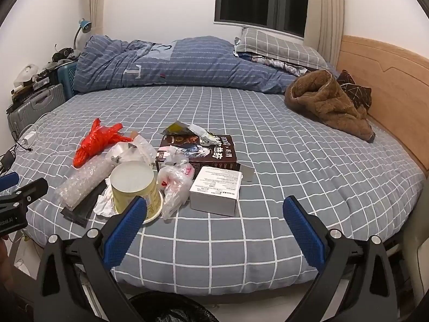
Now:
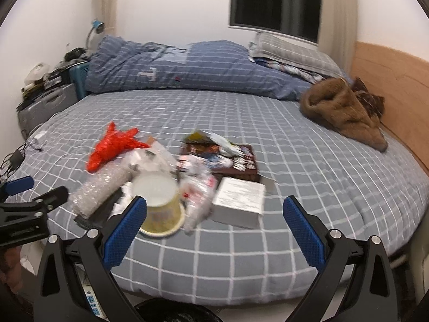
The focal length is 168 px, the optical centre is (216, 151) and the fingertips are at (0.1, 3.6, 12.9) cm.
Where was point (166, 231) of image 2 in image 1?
[145, 219]
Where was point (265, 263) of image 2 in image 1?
[245, 251]
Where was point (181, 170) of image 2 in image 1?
[160, 161]
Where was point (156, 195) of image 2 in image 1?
[133, 183]
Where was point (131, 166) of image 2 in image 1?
[114, 159]
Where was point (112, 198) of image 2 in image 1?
[96, 190]
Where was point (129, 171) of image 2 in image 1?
[113, 164]
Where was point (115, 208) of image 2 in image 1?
[99, 200]
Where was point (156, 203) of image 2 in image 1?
[132, 190]
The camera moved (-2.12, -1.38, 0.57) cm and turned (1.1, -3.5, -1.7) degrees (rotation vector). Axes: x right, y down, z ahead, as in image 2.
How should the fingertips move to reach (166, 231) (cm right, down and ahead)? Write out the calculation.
Same point in image 1: (145, 219)
Lens distortion: too large to triangulate
Depth by eye ≈ 21.4 cm
Right of the camera ≈ -7.3 cm
Down from the camera ≈ 11.4 cm
Offset = (right, down, depth) - fingertips = (-7.3, 11.4, 21.4) - (0.1, 3.6, 12.9) = (-7.4, 7.8, 8.5) cm
Between the fingers? no
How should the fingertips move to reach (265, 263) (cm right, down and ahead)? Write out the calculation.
Same point in image 1: (245, 251)
Lens distortion: too large to triangulate
Depth by eye ≈ 19.3 cm
Right of the camera ≈ 7.0 cm
Down from the camera ≈ 15.8 cm
Offset = (right, down, depth) - fingertips = (7.0, 15.8, 19.3) - (0.1, 3.6, 12.9) = (6.9, 12.2, 6.4) cm
Between the fingers? no
